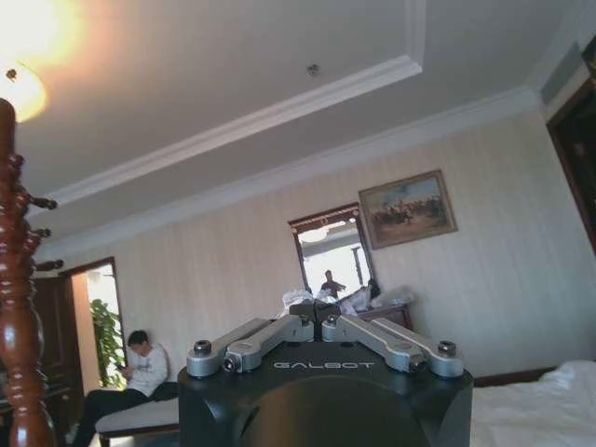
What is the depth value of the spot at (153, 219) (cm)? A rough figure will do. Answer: 448
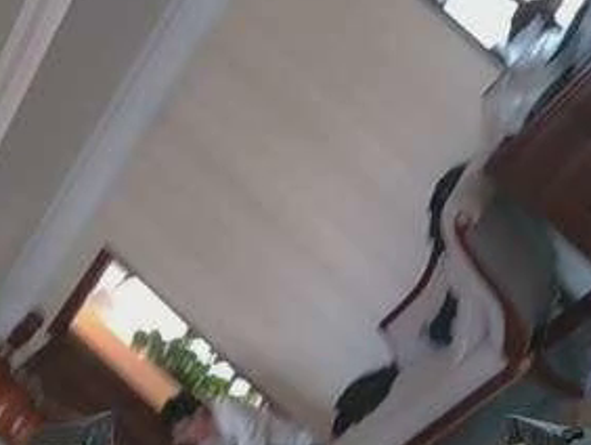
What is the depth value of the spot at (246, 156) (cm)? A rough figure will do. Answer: 434
